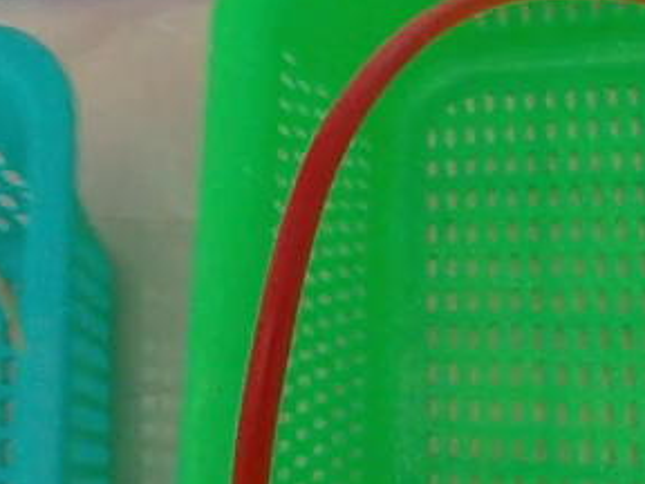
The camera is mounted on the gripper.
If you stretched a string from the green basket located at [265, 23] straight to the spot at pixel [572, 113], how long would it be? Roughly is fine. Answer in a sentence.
I get 119 mm.

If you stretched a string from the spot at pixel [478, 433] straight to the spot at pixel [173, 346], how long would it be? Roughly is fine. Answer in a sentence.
I get 111 mm.

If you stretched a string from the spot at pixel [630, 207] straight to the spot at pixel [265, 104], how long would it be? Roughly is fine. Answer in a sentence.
I get 130 mm.

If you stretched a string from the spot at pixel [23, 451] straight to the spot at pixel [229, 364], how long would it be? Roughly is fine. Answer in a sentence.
I get 53 mm.

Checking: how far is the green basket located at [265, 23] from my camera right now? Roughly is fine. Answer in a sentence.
I'd say 233 mm.

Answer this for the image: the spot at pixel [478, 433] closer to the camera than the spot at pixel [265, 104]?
no

